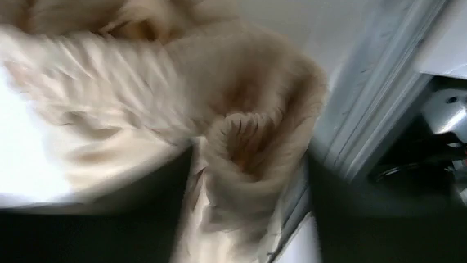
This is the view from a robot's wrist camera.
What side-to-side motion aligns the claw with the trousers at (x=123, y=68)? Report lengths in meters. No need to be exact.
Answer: Left 0.05 m.
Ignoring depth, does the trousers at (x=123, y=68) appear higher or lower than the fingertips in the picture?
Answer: Higher.
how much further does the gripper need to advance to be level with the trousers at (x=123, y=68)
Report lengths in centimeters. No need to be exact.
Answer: 2 cm.
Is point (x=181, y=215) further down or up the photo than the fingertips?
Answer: Down.
